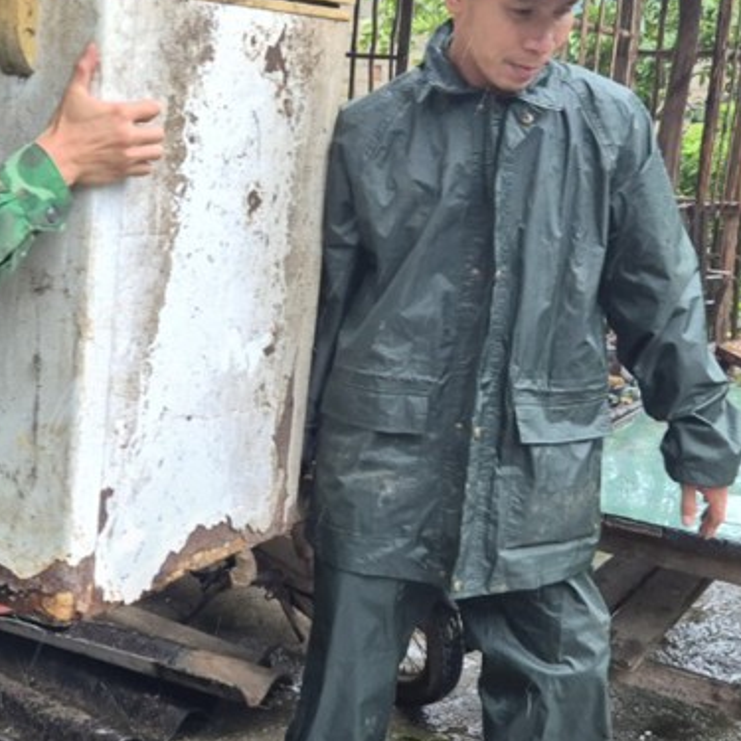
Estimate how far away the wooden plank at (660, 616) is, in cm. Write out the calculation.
Edges: (692, 575), (613, 675)
Physical span ≈ 33.0 cm
Apparent span = √((692 − 613)² + (675 − 575)²) = 127 px
Focal length ≈ 1410 px
Depth = focal length × physical span / apparent span = 1410 × 33.0 / 127 = 366.4 cm
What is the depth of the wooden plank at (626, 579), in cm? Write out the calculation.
Edges: (651, 560), (608, 607)
Physical span ≈ 17.7 cm
Apparent span = √((651 − 608)² + (607 − 560)²) = 64 px
Depth = focal length × physical span / apparent span = 1410 × 17.7 / 64 = 390.0 cm
